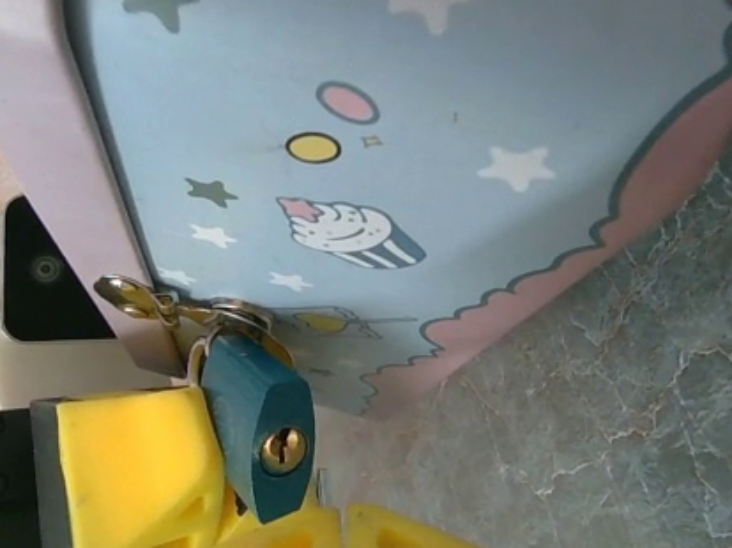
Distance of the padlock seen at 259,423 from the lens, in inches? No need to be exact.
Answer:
Roughly 4 in
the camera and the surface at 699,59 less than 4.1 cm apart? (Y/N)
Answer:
N
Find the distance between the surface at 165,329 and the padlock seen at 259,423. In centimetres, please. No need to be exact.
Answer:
Roughly 4 cm
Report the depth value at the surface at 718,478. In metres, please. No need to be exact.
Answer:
Roughly 0.15 m
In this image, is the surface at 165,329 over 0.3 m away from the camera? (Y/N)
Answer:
N
